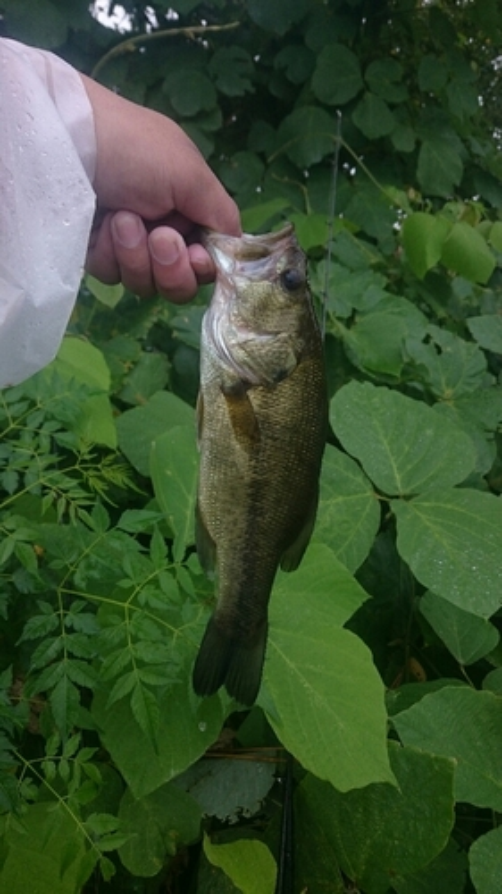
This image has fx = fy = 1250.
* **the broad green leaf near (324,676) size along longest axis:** 13.5cm
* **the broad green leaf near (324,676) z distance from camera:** 68.9cm
